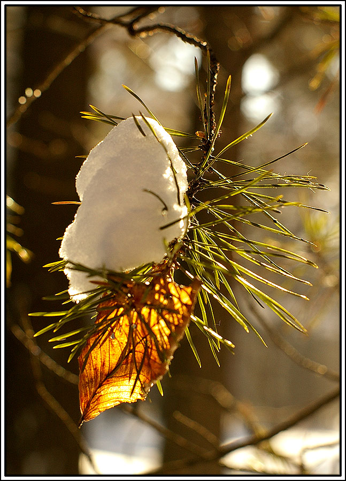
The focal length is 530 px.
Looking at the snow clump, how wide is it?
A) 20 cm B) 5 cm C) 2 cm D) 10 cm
B)

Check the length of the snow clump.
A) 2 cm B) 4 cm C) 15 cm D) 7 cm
D)

